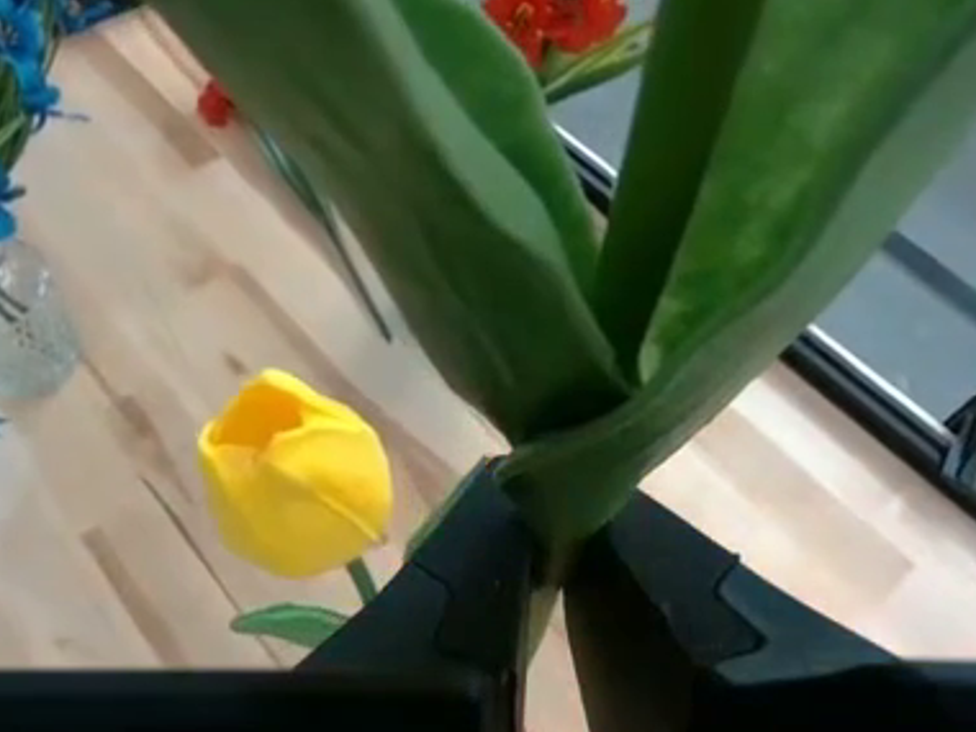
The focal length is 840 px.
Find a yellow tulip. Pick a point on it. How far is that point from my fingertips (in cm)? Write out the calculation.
Where the fingertips would meet: at (563, 499), depth: about 10.9 cm
Yellow tulip: at (294, 463), depth: about 13.6 cm
Forward = object depth - fingertip depth = 13.6 - 10.9 = 2.7 cm
Right of the fingertips: about -4.1 cm
Down from the fingertips: about -0.1 cm
Total distance = sqrt(forward^2 + right^2 + down^2) = sqrt(2.7^2 + (-4.1)^2 + (-0.1)^2) = 4.9 cm
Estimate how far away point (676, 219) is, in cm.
8.1
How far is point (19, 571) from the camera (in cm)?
45.0
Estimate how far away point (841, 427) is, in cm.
52.5
